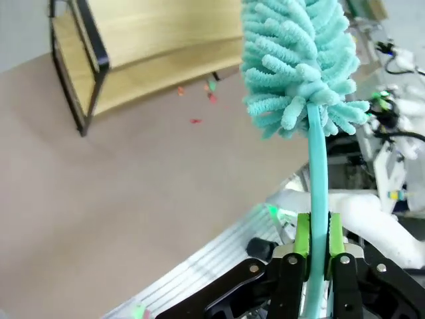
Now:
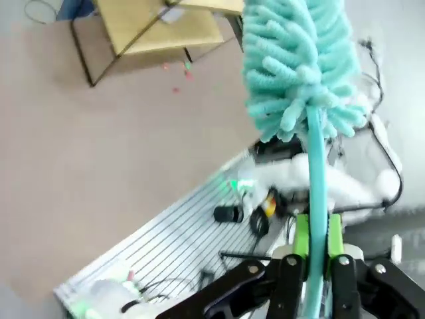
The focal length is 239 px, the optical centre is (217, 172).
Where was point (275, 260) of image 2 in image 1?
on the gripper
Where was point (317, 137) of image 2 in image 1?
moved
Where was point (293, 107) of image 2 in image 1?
moved
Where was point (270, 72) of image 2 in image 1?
moved
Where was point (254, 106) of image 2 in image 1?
moved
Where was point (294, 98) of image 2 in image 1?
moved
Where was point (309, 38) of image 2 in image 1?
moved
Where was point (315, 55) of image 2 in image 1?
moved
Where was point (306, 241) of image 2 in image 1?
on the gripper
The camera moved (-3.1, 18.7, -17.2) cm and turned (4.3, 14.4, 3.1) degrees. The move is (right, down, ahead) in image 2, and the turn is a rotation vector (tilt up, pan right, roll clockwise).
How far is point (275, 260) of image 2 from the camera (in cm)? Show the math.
Match in image 1: it moves with the camera, so can't triangulate
Depth by eye ≈ 10.7 cm
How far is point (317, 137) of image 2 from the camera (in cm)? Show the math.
Match in image 1: it moved, so can't triangulate
Depth by eye ≈ 13.1 cm
